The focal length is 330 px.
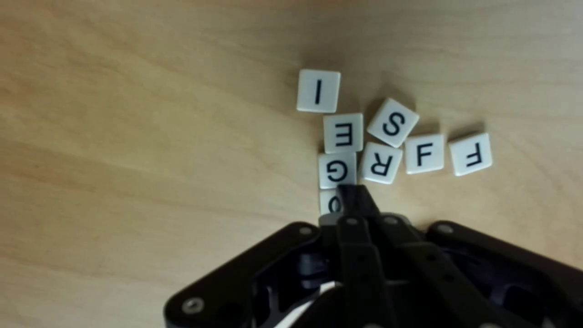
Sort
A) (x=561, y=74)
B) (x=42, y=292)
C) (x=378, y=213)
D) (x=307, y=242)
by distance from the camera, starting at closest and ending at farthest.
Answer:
(x=307, y=242)
(x=378, y=213)
(x=561, y=74)
(x=42, y=292)

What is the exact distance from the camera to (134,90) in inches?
5.98

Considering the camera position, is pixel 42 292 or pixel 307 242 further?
pixel 42 292

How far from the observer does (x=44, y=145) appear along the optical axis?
0.159 metres

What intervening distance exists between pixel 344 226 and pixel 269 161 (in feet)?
0.189

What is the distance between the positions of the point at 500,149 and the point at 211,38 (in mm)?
150

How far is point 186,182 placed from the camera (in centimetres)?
16.8

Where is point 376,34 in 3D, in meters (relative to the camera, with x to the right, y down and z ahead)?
(0.037, -0.058, 0.148)

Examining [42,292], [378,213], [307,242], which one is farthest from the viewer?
[42,292]

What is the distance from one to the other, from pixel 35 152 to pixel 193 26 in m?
0.098

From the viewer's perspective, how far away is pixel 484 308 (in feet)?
0.246

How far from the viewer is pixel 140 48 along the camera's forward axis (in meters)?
0.146

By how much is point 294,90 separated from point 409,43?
56 millimetres

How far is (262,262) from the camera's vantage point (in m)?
0.103

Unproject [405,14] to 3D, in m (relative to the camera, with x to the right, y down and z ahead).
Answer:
(0.049, -0.066, 0.145)

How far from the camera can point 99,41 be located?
144 mm

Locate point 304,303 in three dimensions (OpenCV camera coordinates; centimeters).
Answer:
(0.4, 4.9, 11.9)

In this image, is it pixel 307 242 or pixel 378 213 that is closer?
pixel 307 242

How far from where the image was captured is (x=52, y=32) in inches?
5.59

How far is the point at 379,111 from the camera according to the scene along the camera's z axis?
15.6 cm

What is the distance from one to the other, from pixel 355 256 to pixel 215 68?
102 mm

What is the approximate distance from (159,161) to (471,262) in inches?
5.51

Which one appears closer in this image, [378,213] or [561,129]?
[378,213]
